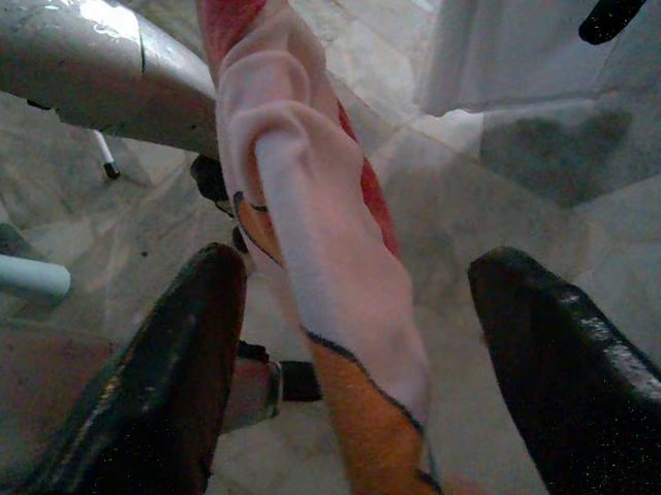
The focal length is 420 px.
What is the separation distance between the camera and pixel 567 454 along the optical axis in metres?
0.07

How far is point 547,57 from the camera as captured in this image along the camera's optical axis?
0.68 m

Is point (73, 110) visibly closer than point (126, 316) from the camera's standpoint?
Yes

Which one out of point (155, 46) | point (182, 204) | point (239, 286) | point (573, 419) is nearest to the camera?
point (573, 419)

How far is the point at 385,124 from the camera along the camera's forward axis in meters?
0.88

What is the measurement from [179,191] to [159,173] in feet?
0.24

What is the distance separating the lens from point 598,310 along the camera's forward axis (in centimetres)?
6.7

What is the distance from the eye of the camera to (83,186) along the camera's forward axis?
978 millimetres

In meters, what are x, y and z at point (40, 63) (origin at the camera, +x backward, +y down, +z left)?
(-0.256, -0.110, 0.178)

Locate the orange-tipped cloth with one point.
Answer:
[320,277]

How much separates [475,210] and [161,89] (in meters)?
0.63

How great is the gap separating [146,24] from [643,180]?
2.827 ft

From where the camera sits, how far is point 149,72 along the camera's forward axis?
30.9 cm

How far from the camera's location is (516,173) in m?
0.81

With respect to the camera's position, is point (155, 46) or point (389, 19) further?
point (389, 19)

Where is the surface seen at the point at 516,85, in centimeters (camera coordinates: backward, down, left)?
(-74.5, -28.3, -34.3)

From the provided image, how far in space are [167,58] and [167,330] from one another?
31.9 cm

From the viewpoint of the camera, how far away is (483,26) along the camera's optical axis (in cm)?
62.2
